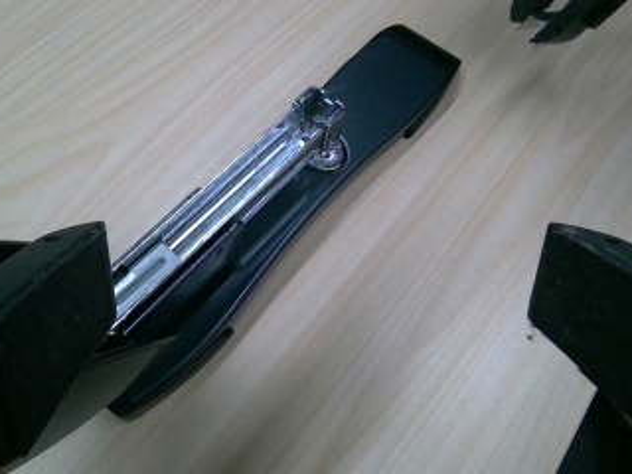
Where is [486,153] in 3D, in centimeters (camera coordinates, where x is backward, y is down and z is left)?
(-22.5, -4.3, -8.7)

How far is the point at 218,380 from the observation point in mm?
166

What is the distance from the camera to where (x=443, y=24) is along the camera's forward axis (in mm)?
261

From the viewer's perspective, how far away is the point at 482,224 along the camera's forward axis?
0.682 feet

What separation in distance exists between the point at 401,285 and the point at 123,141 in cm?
15.0

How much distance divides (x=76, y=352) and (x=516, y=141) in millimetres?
227

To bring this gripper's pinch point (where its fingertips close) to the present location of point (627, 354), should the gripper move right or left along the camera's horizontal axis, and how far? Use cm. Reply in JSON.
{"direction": "right", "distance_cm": 4.8}

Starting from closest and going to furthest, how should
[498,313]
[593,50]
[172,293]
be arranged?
1. [172,293]
2. [498,313]
3. [593,50]

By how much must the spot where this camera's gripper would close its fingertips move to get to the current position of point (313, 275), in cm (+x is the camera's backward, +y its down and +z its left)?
(-7.4, 0.9, 0.5)

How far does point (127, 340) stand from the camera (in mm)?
129

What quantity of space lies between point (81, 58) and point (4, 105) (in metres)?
0.046

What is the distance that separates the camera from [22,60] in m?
0.220

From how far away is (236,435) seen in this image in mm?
159

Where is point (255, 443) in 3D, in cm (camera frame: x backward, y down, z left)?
(-15.9, 7.7, 2.3)

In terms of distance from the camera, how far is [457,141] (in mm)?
226

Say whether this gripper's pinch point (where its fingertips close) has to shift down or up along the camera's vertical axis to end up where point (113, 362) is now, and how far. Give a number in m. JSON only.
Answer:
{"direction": "down", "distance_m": 0.020}

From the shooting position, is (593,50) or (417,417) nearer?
(417,417)

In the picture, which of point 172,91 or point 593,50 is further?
point 593,50

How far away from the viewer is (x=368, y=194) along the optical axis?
208mm

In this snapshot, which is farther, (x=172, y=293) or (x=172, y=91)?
(x=172, y=91)

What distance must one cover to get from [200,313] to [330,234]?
0.069 meters

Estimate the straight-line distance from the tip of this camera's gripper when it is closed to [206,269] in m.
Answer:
0.057

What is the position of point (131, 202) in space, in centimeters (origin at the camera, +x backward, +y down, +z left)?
(-19.3, -1.6, 8.5)

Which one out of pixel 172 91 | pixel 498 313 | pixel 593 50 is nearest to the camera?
pixel 498 313

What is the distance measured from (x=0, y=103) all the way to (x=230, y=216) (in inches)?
6.03

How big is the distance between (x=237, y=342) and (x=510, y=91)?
200 mm

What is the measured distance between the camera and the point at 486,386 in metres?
0.178
